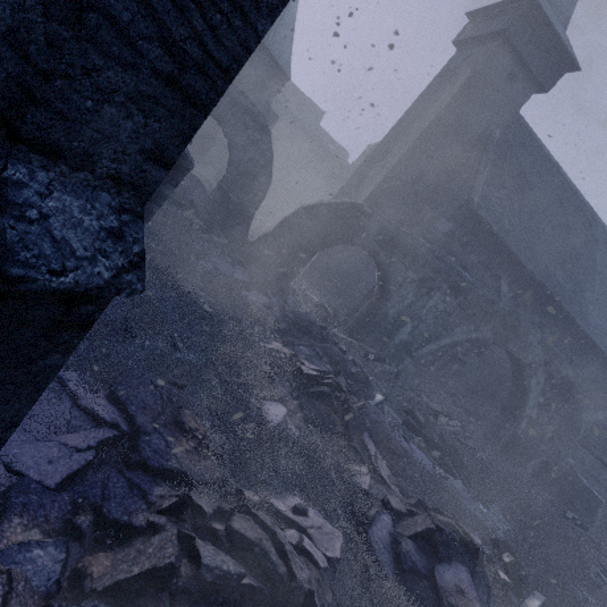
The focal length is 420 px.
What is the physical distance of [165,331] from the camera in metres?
5.97

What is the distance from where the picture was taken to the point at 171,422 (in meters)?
4.14

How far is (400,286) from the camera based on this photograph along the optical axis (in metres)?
14.0

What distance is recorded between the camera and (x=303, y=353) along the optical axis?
9130 mm

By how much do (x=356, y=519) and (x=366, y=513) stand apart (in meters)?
0.16

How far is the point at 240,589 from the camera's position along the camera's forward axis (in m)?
3.01

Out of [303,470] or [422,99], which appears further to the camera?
[422,99]

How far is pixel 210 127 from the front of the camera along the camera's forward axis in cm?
2063

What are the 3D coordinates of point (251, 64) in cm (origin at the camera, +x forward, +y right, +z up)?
(2092, -268, 1244)

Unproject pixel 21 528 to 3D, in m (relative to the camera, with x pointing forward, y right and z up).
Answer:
(2.49, -1.61, -1.27)

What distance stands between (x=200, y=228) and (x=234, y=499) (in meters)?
9.44

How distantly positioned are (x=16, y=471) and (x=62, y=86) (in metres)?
2.67

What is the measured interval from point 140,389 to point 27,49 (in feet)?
11.7

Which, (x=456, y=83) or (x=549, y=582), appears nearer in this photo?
(x=549, y=582)

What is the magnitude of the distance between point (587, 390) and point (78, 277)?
29.4 metres

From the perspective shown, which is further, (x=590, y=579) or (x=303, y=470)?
(x=590, y=579)

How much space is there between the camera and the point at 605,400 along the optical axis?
2563 cm

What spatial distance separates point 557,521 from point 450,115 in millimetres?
16298

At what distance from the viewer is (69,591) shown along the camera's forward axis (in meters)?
2.43

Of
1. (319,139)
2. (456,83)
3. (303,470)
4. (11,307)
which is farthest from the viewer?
(319,139)

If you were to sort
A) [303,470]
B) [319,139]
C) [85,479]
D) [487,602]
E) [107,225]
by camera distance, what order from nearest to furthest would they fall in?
[107,225], [85,479], [303,470], [487,602], [319,139]

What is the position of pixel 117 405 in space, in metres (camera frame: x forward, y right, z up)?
(3.96, -1.73, -0.92)

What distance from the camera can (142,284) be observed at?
1716 mm
